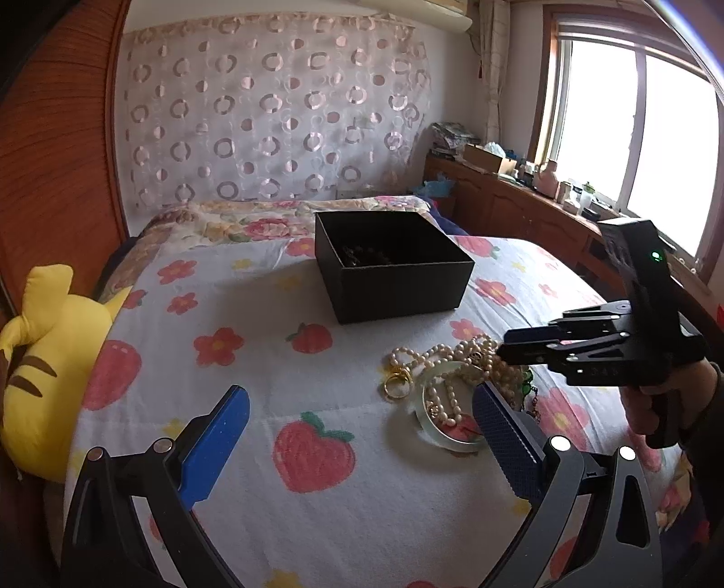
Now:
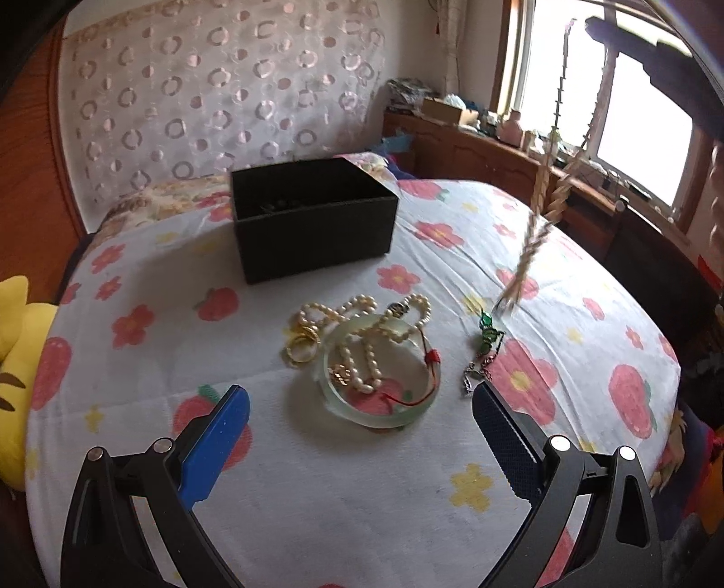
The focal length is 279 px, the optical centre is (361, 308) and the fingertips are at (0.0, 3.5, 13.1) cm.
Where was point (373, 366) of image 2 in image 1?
[454, 404]
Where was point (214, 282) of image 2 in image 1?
[304, 317]
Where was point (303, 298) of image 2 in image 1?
[391, 342]
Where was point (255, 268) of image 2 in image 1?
[351, 312]
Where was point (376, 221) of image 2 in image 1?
[454, 281]
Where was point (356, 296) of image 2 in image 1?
[437, 344]
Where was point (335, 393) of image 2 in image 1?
[431, 424]
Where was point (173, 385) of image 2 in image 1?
[271, 408]
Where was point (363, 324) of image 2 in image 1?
[446, 369]
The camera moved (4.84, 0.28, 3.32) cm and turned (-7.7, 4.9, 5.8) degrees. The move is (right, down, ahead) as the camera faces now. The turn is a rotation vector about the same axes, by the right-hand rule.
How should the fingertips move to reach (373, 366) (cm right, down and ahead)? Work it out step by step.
Same point in image 1: (454, 404)
Lens distortion: too large to triangulate
Depth by eye ~ 16.1 cm
Right of the camera = (x - centre x) * depth / focal length = (373 - 361) * 16.1 / 279 = 0.7 cm
Down from the camera = (y - centre y) * depth / focal length = (366 - 308) * 16.1 / 279 = 3.3 cm
Offset = (right, down, depth) - fingertips = (0.7, 3.3, 16.1) - (0.0, 3.5, 13.1) = (0.7, -0.2, 3.0) cm
Would the fingertips close on that exact spot? no
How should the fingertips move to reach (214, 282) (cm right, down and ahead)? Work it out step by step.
Same point in image 1: (304, 317)
Lens distortion: too large to triangulate
Depth by eye ~ 20.5 cm
Right of the camera ~ -12.0 cm
Down from the camera ~ -2.1 cm
Offset = (right, down, depth) - fingertips = (-12.0, -2.1, 20.5) - (0.0, 3.5, 13.1) = (-12.0, -5.6, 7.4) cm
Would the fingertips close on that exact spot? no
